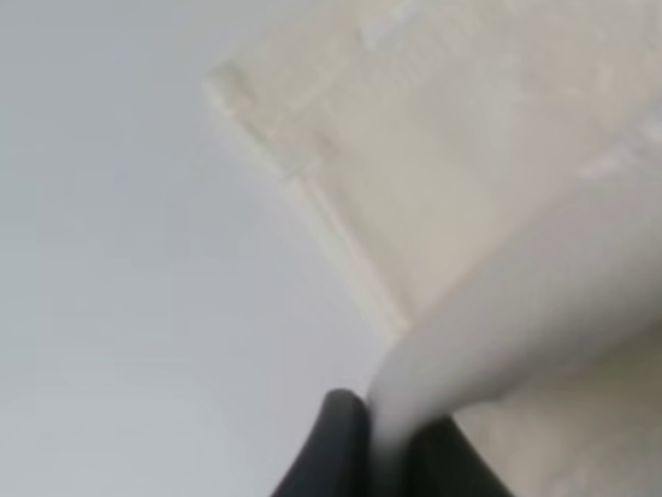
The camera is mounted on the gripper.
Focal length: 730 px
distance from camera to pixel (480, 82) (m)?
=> about 0.174 m
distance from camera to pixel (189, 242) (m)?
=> about 0.198 m
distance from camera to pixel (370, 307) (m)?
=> about 0.181 m
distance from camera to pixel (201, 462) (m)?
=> about 0.196 m
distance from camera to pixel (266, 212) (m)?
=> about 0.192 m
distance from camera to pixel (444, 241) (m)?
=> about 0.174 m
